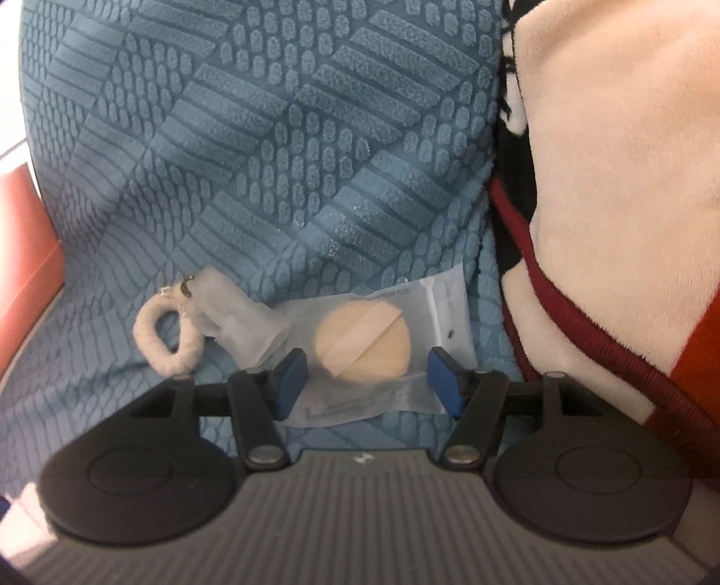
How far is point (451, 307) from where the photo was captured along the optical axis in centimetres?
15.9

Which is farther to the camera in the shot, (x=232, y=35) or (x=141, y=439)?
(x=232, y=35)

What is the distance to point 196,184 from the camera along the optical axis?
0.178m

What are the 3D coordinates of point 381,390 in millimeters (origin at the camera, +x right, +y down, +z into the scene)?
(7, 51, 145)

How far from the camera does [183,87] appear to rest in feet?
0.472

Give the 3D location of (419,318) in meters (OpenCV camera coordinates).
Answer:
(0.026, 0.020, 0.162)

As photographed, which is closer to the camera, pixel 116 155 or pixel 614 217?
pixel 614 217

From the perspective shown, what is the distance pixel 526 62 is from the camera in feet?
0.343

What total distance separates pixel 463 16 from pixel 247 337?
0.660 feet

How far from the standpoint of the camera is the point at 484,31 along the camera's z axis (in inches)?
4.98

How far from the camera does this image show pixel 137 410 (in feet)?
0.204

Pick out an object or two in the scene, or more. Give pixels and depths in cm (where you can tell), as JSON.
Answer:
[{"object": "round beige puff", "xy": [362, 344], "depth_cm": 16.0}, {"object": "fluffy white ring", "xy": [167, 342]}, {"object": "clear plastic bag", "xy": [432, 311]}]

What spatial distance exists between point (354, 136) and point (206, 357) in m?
0.143

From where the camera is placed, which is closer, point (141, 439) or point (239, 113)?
point (141, 439)

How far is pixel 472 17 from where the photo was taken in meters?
0.122

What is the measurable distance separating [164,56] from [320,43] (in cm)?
9.2

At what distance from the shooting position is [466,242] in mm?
176

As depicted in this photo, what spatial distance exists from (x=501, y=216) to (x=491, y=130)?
0.156ft
